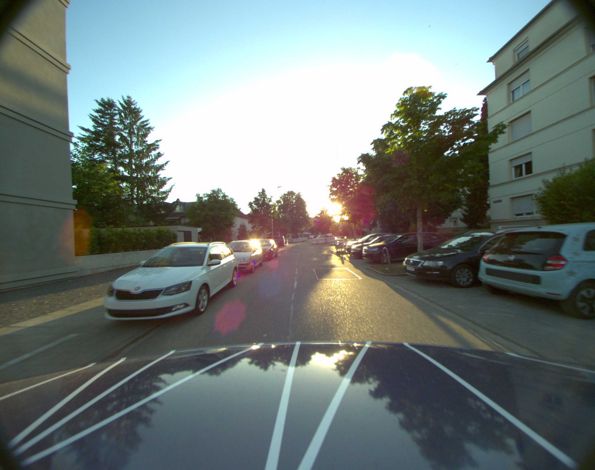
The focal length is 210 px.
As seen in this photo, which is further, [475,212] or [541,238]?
[475,212]

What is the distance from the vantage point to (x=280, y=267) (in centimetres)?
1163

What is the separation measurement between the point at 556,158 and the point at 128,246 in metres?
27.3

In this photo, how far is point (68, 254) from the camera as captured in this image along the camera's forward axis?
28.6 ft

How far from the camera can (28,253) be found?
744 cm

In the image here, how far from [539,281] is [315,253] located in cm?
1676

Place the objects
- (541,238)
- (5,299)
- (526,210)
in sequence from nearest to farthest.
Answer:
(541,238) → (5,299) → (526,210)

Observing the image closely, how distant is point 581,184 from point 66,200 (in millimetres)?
21709

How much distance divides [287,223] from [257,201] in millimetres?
31768

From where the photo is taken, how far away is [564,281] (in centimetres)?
336

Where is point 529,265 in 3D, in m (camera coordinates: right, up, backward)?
(4.22, -0.51, -3.81)

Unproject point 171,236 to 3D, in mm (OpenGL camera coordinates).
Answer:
(-9776, 41, -16092)

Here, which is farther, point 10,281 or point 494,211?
point 494,211

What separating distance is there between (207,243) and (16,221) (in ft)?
55.7

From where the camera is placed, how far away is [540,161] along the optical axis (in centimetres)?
1442

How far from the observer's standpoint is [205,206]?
29551 mm

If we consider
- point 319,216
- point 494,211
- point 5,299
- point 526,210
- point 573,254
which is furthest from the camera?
point 319,216

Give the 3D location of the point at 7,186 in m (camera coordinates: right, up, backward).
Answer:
(-9.67, 1.69, -6.93)

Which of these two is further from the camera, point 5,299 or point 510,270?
point 5,299

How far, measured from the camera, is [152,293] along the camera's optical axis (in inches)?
146

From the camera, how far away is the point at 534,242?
3994 millimetres

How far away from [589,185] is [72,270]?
72.1 ft

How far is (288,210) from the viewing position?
68.6 m
